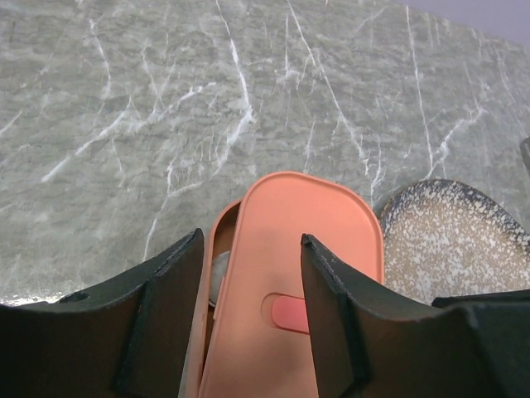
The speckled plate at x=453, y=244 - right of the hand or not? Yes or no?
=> yes
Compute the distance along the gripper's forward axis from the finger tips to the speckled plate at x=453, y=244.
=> 9.9 cm
